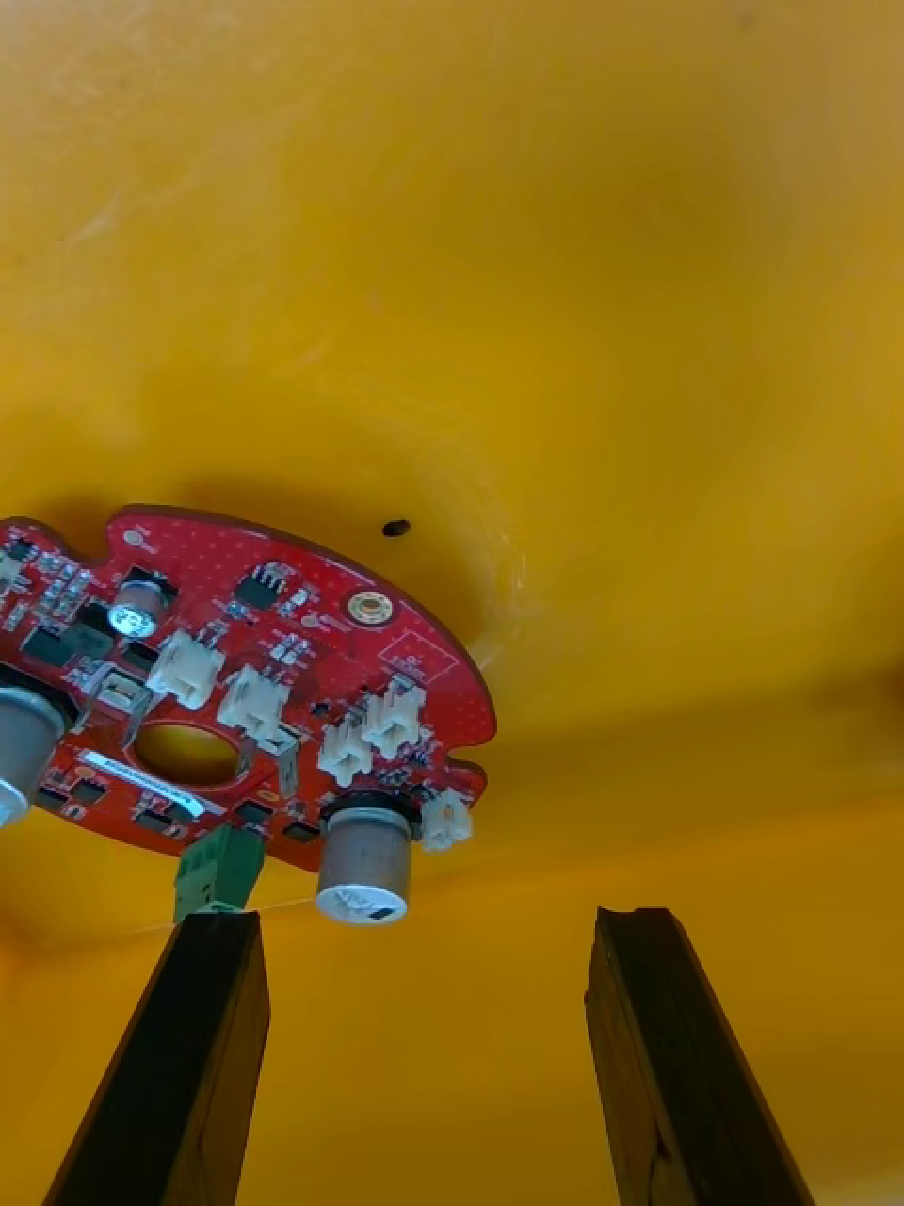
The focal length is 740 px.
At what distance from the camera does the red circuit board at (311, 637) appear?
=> ~0.105 metres
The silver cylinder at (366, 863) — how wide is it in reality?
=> ~0.015 metres
